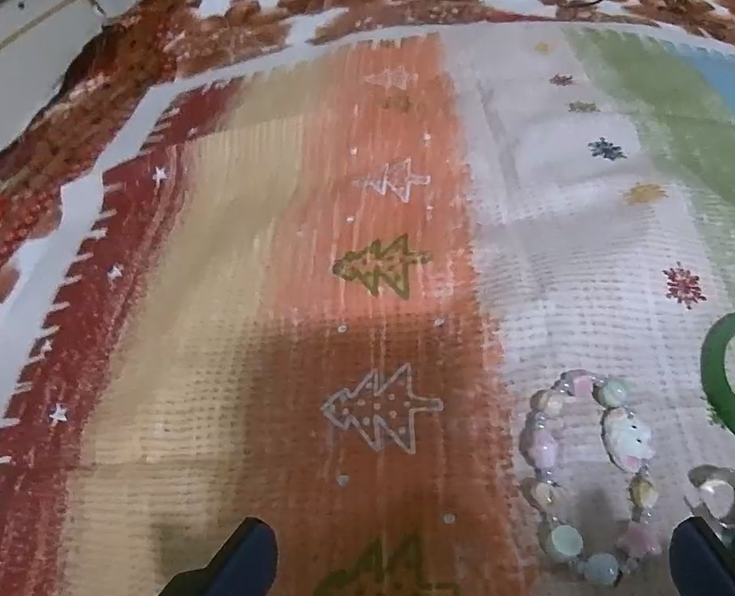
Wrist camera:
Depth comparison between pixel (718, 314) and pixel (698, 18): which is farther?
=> pixel (698, 18)
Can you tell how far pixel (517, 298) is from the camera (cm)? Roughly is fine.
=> around 19 cm
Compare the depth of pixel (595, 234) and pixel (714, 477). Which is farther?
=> pixel (595, 234)
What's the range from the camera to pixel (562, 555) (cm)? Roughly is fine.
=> around 12 cm
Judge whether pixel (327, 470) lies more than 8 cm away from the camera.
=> yes
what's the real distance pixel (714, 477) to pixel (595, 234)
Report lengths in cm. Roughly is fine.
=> around 12 cm
